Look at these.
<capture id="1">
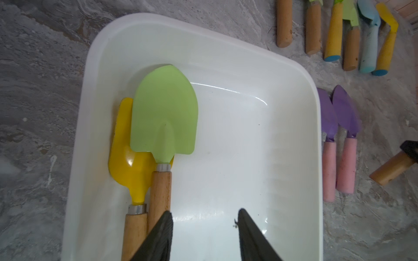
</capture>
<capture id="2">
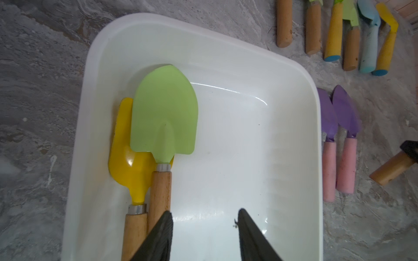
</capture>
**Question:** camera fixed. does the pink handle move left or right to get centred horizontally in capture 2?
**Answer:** left

